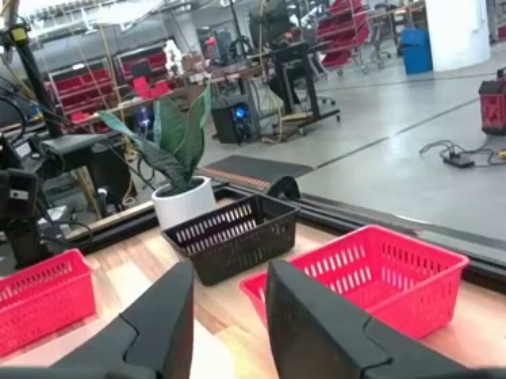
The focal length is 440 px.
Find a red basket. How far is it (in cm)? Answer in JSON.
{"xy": [393, 272], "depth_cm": 40.9}
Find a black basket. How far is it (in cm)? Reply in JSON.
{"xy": [218, 252], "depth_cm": 51.9}
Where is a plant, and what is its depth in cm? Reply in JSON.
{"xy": [173, 150], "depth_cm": 69.0}
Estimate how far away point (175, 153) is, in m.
0.691
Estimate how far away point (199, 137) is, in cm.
67.6
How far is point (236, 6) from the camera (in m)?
3.868
